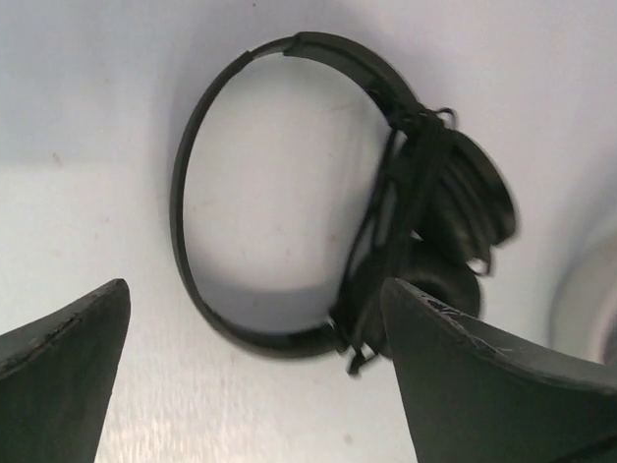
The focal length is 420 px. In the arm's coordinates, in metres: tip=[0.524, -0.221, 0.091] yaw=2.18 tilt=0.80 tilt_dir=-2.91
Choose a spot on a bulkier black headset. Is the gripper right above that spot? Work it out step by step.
Bulkier black headset: at (441, 208)
Going straight down, the gripper lands at: (208, 252)
Error right in the picture ≈ 0.097 m
Error up in the picture ≈ 0.024 m
Picture right, in the arm's axes = (cos(yaw), sin(yaw)) = (cos(2.18), sin(2.18)) = (-0.572, 0.820)
Picture up, in the arm's axes = (-sin(yaw), cos(yaw)) = (-0.820, -0.572)
Move = error right × picture right + error up × picture up = 0.097 × (-0.572, 0.820) + 0.024 × (-0.820, -0.572) = (-0.075, 0.066) m
Goal = tip + move = (0.524, -0.221) + (-0.075, 0.066) = (0.449, -0.155) m
Length of the move = √((-0.075)² + 0.066²) = 0.100 m
Lined up (within 0.02 m)? 0.100 ≥ 0.02, so no
